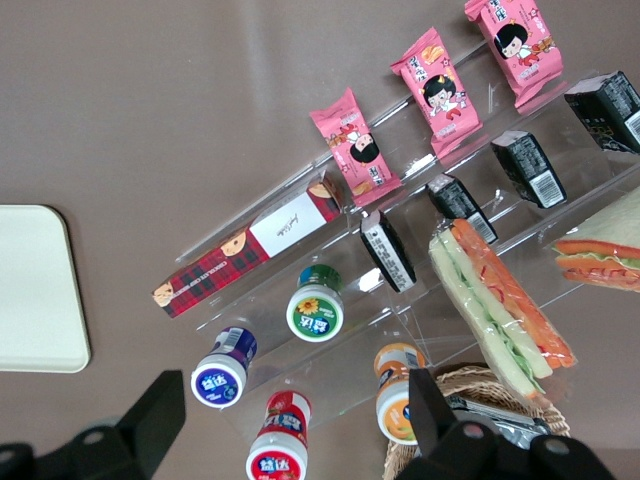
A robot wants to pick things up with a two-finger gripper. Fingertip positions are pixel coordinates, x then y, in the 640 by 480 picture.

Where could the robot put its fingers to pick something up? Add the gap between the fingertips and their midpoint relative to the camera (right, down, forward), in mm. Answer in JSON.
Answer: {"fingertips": [[408, 114], [462, 79]], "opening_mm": 70, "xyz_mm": [126, -163, 436]}

